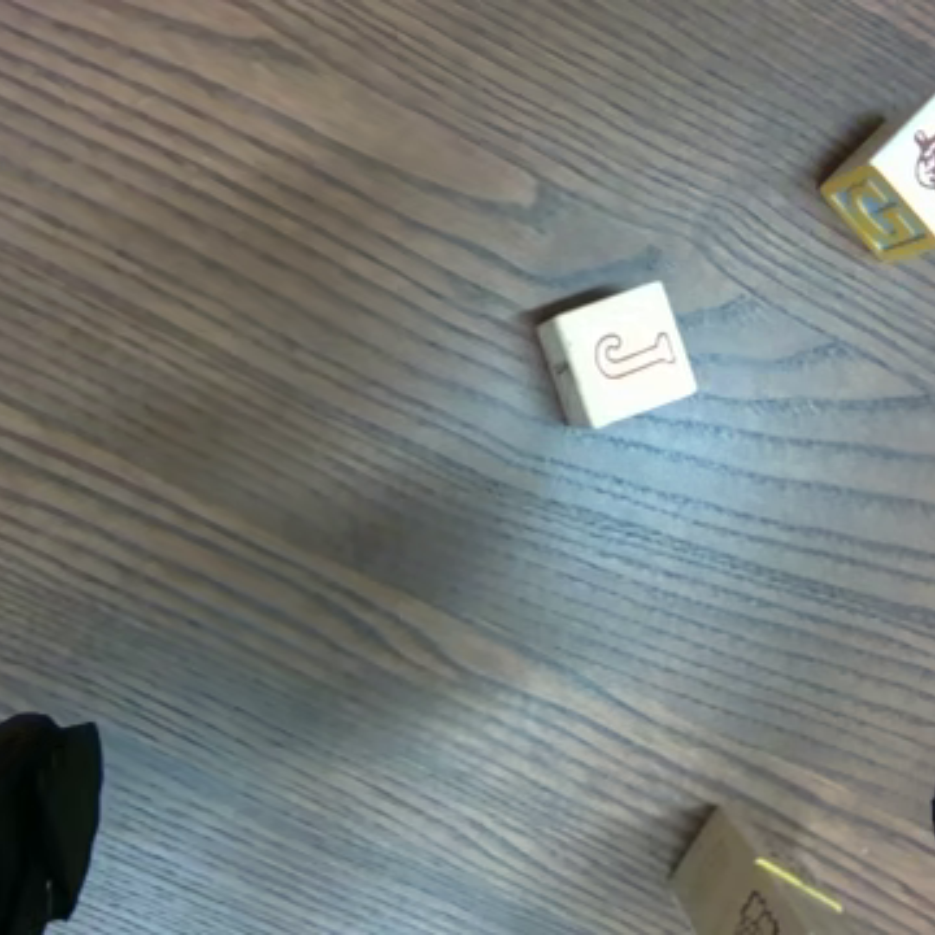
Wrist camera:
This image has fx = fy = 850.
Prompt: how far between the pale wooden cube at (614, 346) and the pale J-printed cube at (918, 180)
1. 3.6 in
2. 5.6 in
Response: 1

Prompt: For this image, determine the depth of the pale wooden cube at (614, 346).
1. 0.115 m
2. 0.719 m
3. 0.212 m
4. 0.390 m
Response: 3

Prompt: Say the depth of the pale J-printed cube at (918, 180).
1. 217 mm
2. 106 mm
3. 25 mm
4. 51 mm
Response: 1

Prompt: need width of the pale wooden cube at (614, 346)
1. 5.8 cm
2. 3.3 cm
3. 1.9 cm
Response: 2

